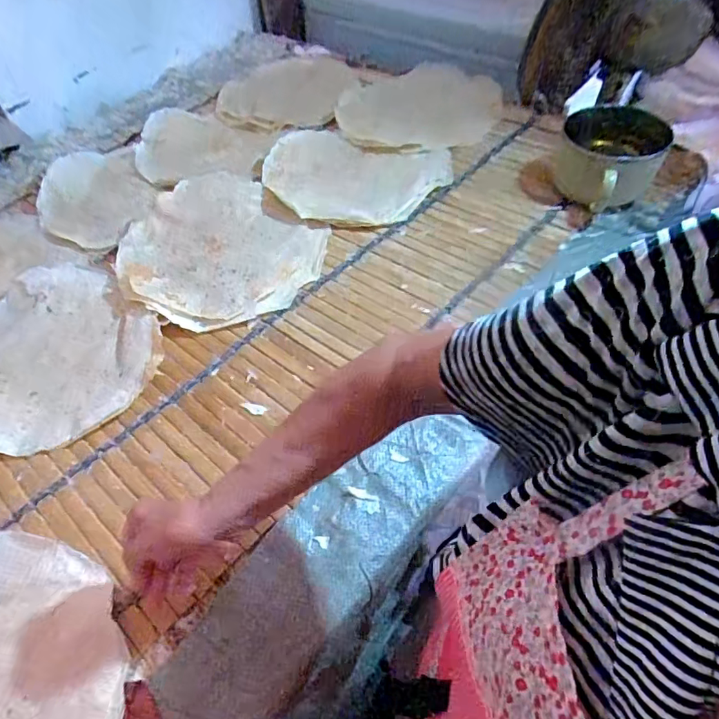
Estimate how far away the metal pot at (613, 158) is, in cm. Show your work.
Opposite edges: (552, 157), (666, 157)
Real size ≈ 17.5 cm
Apparent size = 666 - 552 = 114 px
Focal length ≈ 490 px
Distance = focal length * real size / apparent size = 490 * 17.5 / 114 = 75.2 cm
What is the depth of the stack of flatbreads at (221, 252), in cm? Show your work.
Opposite edges: (150, 208), (292, 303)
Real size ≈ 26.5 cm
Apparent size = sqrt((292 - 150)^2 + (303 - 208)^2) = 171 px
Distance = focal length * real size / apparent size = 490 * 26.5 / 171 = 75.9 cm
